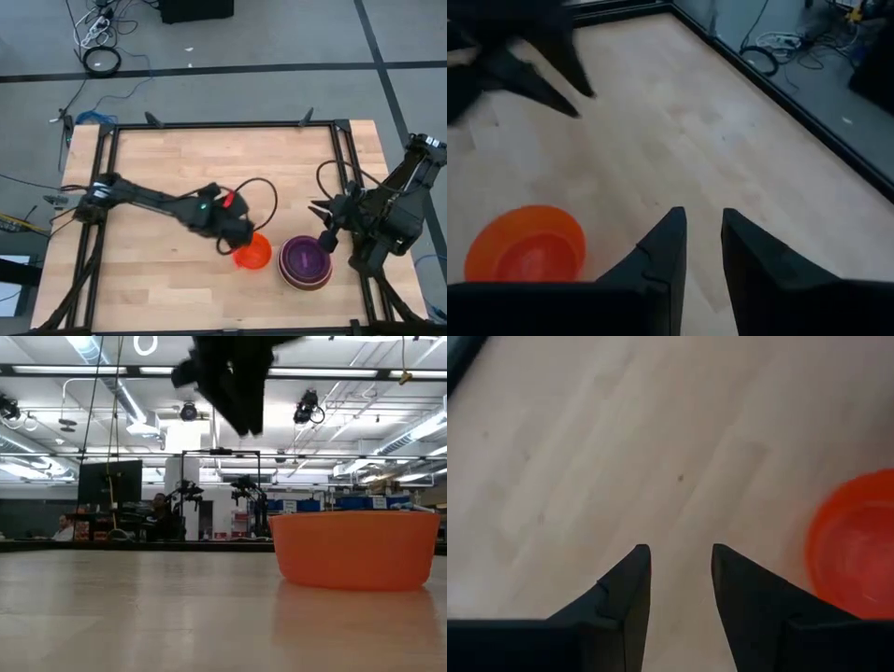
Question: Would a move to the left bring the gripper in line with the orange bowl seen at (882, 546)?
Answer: Nope.

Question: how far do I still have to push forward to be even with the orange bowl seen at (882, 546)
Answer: 107 mm.

